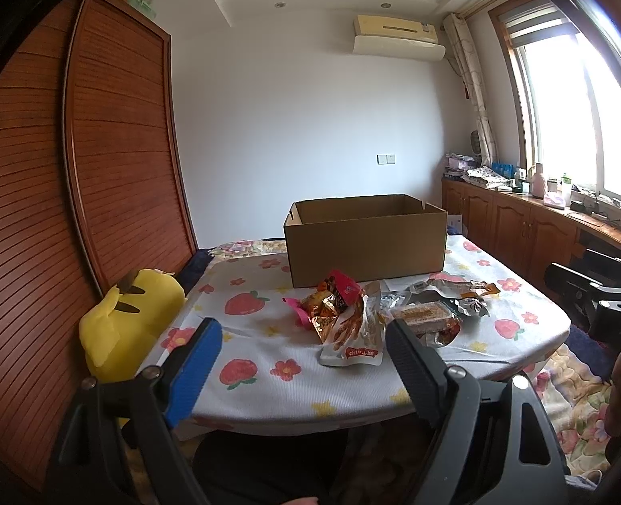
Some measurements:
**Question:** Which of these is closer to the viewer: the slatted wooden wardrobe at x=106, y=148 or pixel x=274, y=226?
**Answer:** the slatted wooden wardrobe at x=106, y=148

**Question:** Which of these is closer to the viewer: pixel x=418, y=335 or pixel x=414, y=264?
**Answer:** pixel x=418, y=335

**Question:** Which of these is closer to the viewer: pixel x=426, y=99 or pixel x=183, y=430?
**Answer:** pixel x=183, y=430

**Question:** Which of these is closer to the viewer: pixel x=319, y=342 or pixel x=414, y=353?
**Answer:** pixel x=414, y=353

